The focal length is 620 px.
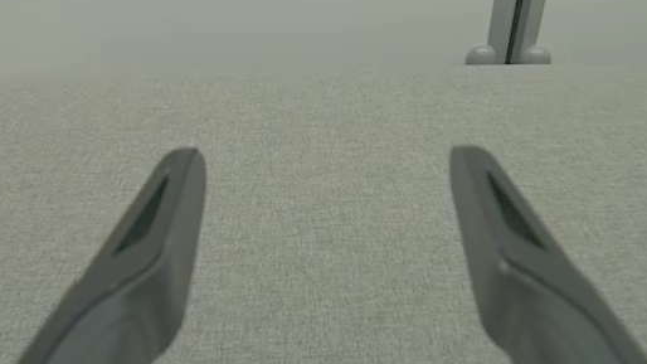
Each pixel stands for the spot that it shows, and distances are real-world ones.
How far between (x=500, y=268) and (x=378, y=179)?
0.266m

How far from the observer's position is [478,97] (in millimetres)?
429

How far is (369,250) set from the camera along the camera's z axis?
0.985 feet

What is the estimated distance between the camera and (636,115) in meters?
0.402

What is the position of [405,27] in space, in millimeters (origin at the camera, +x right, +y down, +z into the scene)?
(109, -204, 792)

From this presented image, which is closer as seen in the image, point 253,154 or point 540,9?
point 253,154

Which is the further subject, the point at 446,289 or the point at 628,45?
the point at 628,45

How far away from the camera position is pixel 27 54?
80.6 centimetres

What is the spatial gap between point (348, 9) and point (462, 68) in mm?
334

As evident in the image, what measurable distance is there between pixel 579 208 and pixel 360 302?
5.22 inches

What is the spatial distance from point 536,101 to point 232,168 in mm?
218

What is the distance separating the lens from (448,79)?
459 millimetres

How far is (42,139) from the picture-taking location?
39.8 centimetres

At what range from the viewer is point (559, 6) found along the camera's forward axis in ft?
2.546

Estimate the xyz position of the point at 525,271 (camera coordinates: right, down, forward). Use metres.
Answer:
(0.026, 0.011, 0.078)

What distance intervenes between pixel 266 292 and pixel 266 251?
26 millimetres

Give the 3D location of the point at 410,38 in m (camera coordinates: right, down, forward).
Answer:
(0.117, -0.191, 0.801)

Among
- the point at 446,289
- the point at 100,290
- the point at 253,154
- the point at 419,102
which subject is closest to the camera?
the point at 100,290

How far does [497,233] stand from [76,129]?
1.230 feet

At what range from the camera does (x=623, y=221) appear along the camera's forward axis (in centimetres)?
31.2

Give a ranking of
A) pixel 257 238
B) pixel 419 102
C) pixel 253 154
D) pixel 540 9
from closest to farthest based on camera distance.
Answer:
1. pixel 257 238
2. pixel 253 154
3. pixel 419 102
4. pixel 540 9

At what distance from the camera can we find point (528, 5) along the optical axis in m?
0.783
